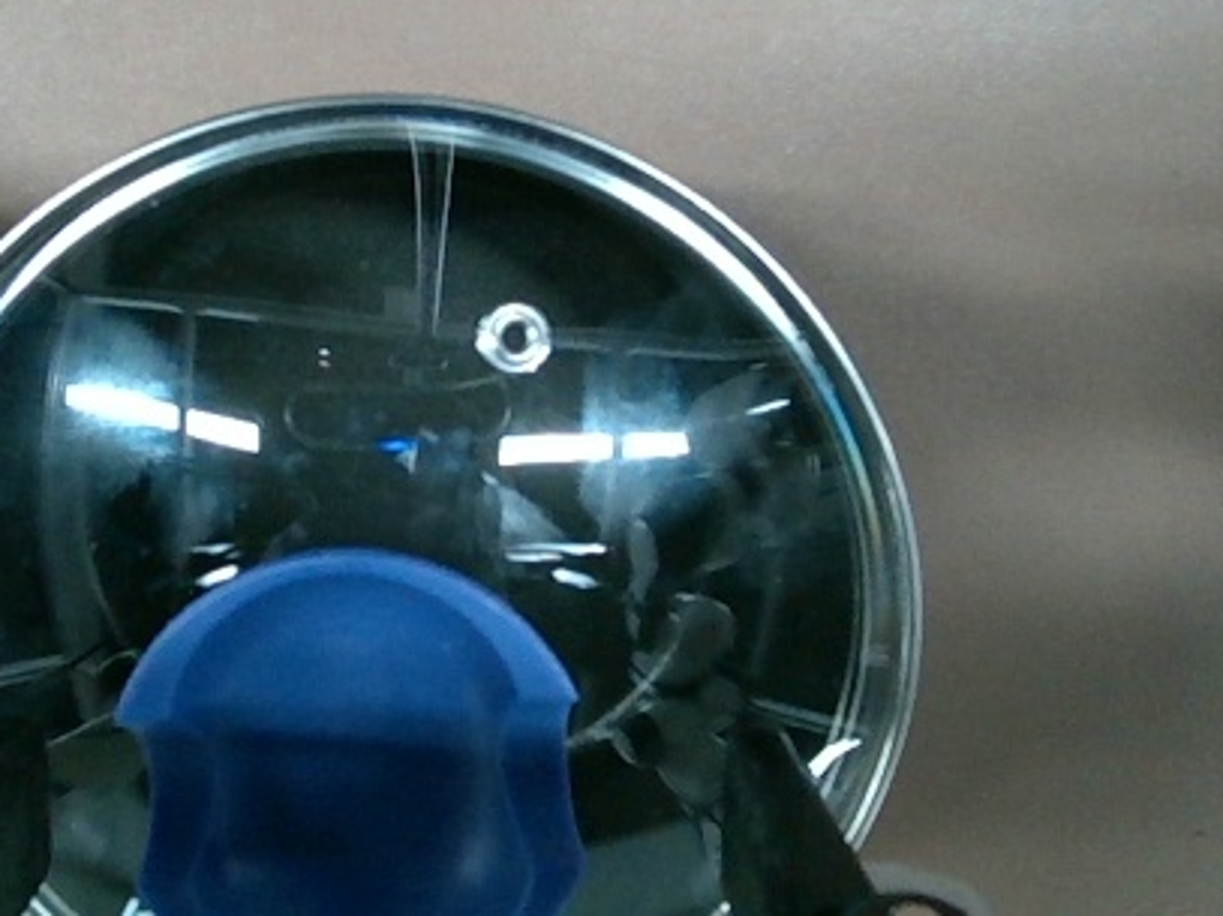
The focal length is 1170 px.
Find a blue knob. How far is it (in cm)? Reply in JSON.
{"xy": [347, 782], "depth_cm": 14.6}
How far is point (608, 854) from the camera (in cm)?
19.4
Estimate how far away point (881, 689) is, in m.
0.188
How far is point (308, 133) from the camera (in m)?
0.177
